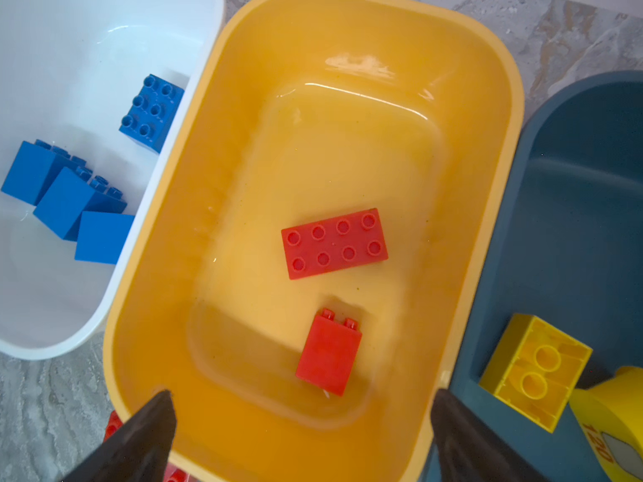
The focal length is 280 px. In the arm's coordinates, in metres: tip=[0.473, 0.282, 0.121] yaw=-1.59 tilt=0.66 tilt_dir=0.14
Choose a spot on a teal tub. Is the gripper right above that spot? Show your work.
Teal tub: pixel (614, 218)
Spot straight below the gripper: (313, 357)
Offset right in the picture ≈ 0.190 m
Offset up in the picture ≈ 0.081 m
Picture right, in the arm's axes = (cos(yaw), sin(yaw)) = (cos(-1.59), sin(-1.59)) = (-0.019, -1.000)
Picture up, in the arm's axes = (-sin(yaw), cos(yaw)) = (1.000, -0.019)
Move = offset right × picture right + offset up × picture up = 0.190 × (-0.019, -1.000) + 0.081 × (1.000, -0.019) = (0.077, -0.192) m
Target = tip + move = (0.473, 0.282) + (0.077, -0.192) = (0.550, 0.090) m
Distance to move = √(0.077² + (-0.192)²) = 0.207 m
Lined up (within 0.02 m)? 0.207 ≥ 0.02, so no
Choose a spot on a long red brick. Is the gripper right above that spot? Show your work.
Long red brick: pixel (334, 244)
Spot straight below the gripper: (313, 357)
Offset right in the picture ≈ 0.015 m
Offset up in the picture ≈ 0.066 m
Picture right, in the arm's axes = (cos(yaw), sin(yaw)) = (cos(-1.59), sin(-1.59)) = (-0.019, -1.000)
Picture up, in the arm's axes = (-sin(yaw), cos(yaw)) = (1.000, -0.019)
Move = offset right × picture right + offset up × picture up = 0.015 × (-0.019, -1.000) + 0.066 × (1.000, -0.019) = (0.066, -0.016) m
Target = tip + move = (0.473, 0.282) + (0.066, -0.016) = (0.539, 0.266) m
Distance to move = √(0.066² + (-0.016)²) = 0.068 m
Lined up (within 0.02 m)? 0.068 ≥ 0.02, so no
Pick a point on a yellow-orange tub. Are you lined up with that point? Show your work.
Yellow-orange tub: pixel (331, 43)
Spot straight below the gripper: (313, 357)
Offset right in the picture ≈ 0.015 m
Offset up in the picture ≈ 0.184 m
Picture right, in the arm's axes = (cos(yaw), sin(yaw)) = (cos(-1.59), sin(-1.59)) = (-0.019, -1.000)
Picture up, in the arm's axes = (-sin(yaw), cos(yaw)) = (1.000, -0.019)
Move = offset right × picture right + offset up × picture up = 0.015 × (-0.019, -1.000) + 0.184 × (1.000, -0.019) = (0.184, -0.018) m
Target = tip + move = (0.473, 0.282) + (0.184, -0.018) = (0.657, 0.264) m
Distance to move = √(0.184² + (-0.018)²) = 0.185 m
Lined up (within 0.02 m)? 0.185 ≥ 0.02, so no
